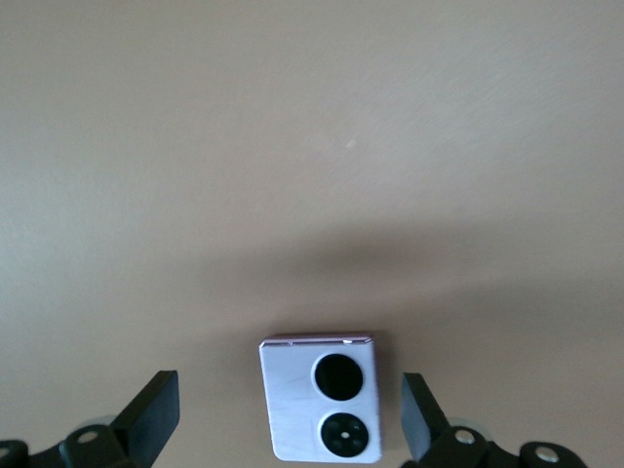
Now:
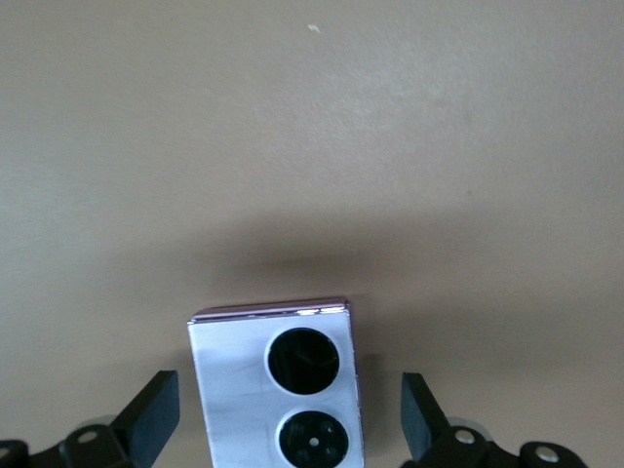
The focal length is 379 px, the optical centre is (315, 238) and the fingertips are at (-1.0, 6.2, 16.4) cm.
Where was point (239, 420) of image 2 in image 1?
[292, 416]
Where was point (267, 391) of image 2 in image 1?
[313, 397]
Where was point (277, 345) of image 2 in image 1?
[320, 364]
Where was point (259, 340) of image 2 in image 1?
[308, 361]
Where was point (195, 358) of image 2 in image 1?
[263, 370]
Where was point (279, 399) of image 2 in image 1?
[321, 403]
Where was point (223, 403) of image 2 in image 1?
[281, 403]
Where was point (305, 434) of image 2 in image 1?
[339, 429]
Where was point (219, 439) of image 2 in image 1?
[278, 428]
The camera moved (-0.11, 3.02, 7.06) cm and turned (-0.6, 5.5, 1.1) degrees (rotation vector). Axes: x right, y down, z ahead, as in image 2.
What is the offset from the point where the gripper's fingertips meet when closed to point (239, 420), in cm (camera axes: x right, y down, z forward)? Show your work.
Same point in image 1: (292, 416)
Lens distortion: small
Without the rotation = (292, 416) rotated by (0.6, -5.5, -1.1) degrees = (259, 414)
Disparity in x = 259 − 239 = 20 px
Pixels from centre = 259 − 315 = -56 px
Depth = (focal length × move right − pixels from centre × move ahead) ÷ disparity = (379 × (-0.11) − (-56) × 7.06) ÷ 20 = (-41.69 − (-395.36)) ÷ 20 = 353.67 ÷ 20 = 17.7 cm
Right of the camera = (x − centre x) × depth ÷ focal length = (239 − 315) × 17.7 ÷ 379 = -3.5 cm
Down from the camera = (y − centre y) × depth ÷ focal length = (420 − 238) × 17.7 ÷ 379 = 8.5 cm
From the fingertips = (right, down, depth) − fingertips = (-3.5, 8.5, 17.7) − (-1.0, 6.2, 16.4) = (-2.5, 2.3, 1.3) cm
Between the fingers? no
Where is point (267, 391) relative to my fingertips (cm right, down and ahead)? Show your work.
Same point in image 1: (313, 397)
Lens distortion: small, but the point shifts too little to triangulate reliably
Depth ≈ 17.2 cm
Right of the camera = (x − centre x) × depth ÷ focal length = (267 − 315) × 17.2 ÷ 379 = -2.2 cm
Down from the camera = (y − centre y) × depth ÷ focal length = (391 − 238) × 17.2 ÷ 379 = 6.9 cm
From the fingertips = (right, down, depth) − fingertips = (-2.2, 6.9, 17.2) − (-1.0, 6.2, 16.4) = (-1.2, 0.7, 0.8) cm
Between the fingers? maybe
